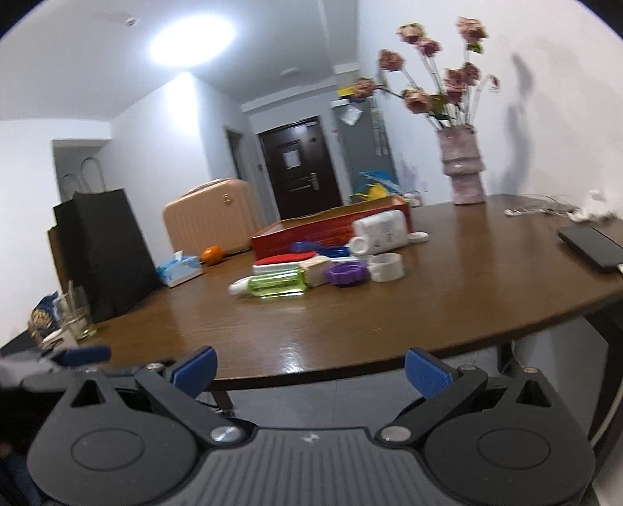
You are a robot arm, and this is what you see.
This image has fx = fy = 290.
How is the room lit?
Brightly, by a ceiling light
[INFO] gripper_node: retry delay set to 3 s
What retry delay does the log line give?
The retry delay is 3 s.
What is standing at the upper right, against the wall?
A vase of dried-looking pink flowers
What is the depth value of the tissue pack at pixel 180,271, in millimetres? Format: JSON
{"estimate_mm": 713}
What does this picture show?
A gripper faces a brown table in a white-walled room, with a mix of small household items on the tabletop.
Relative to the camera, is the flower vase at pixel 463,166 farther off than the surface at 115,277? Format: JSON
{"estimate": true}
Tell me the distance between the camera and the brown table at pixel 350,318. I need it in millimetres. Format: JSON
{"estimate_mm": 298}
